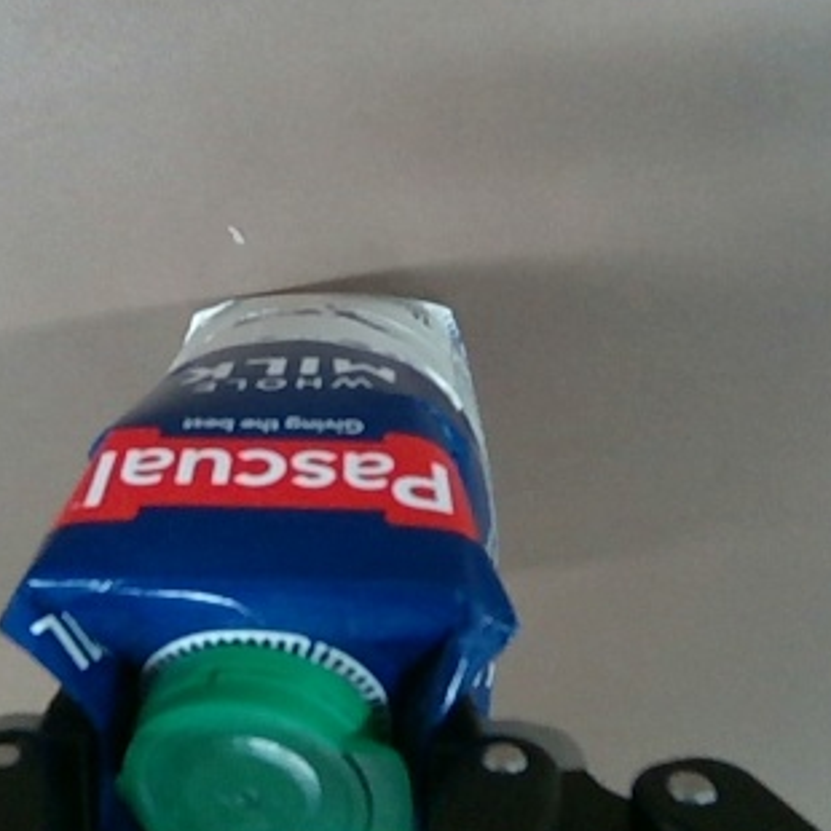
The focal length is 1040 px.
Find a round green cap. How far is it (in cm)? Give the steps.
Pixel: (261, 776)
Edge pixels: (138, 727), (410, 817)
Apparent size = √((410 - 138)² + (817 - 727)²) = 287 px
Real size ≈ 3.3 cm
Distance from the camera = focal length × real size / apparent size = 1040 × 3.3 / 287 = 12.0 cm
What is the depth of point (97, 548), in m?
0.13
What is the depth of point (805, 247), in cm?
30.4
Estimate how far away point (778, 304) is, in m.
0.31
